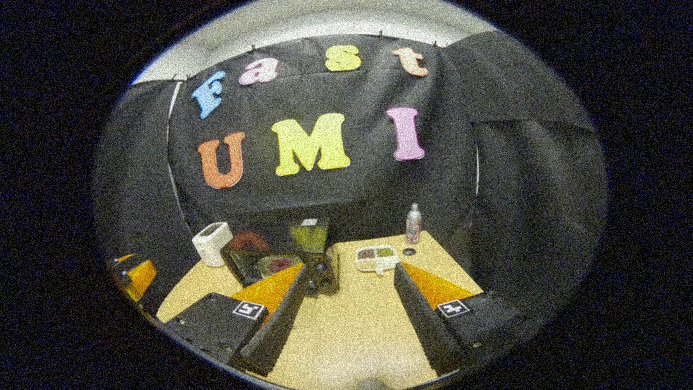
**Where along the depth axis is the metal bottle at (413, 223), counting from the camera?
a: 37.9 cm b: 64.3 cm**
b: 64.3 cm

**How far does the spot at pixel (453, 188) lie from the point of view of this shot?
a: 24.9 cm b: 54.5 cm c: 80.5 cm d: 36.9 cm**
c: 80.5 cm

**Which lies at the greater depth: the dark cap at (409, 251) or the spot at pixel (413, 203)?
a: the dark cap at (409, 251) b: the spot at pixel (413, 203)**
b: the spot at pixel (413, 203)

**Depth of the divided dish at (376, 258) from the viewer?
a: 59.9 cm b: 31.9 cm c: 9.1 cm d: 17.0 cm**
a: 59.9 cm

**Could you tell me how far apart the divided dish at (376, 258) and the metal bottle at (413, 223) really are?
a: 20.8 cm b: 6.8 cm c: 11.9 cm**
a: 20.8 cm

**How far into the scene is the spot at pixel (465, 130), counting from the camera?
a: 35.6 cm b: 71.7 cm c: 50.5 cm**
b: 71.7 cm

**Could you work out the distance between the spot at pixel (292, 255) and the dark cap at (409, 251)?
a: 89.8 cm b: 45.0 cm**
b: 45.0 cm

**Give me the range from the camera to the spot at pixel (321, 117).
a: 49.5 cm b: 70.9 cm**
b: 70.9 cm

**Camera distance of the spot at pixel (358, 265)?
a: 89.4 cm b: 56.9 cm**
b: 56.9 cm

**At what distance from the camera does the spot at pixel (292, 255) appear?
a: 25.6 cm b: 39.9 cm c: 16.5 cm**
b: 39.9 cm

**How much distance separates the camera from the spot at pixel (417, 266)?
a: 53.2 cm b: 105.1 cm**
a: 53.2 cm

